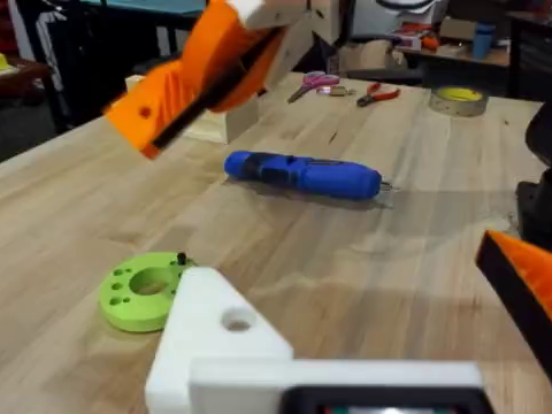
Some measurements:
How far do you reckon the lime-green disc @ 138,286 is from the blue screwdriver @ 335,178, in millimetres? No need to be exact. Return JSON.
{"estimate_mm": 255}

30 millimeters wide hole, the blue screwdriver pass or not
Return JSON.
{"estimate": false}

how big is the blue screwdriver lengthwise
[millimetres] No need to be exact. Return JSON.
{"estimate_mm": 225}

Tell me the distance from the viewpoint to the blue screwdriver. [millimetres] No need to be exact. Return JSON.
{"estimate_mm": 510}

